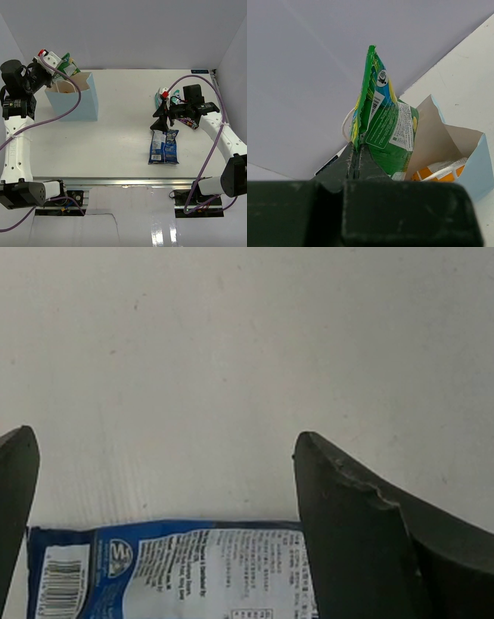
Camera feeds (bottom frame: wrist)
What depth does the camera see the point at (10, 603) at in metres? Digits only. 0.33
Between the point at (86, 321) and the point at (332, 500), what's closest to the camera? point at (332, 500)
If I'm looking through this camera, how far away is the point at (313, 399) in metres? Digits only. 0.34
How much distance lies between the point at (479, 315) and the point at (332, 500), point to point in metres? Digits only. 0.26
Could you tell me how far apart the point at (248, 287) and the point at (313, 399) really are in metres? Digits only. 0.08
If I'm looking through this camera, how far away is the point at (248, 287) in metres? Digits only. 0.35
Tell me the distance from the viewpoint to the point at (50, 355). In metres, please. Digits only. 0.35
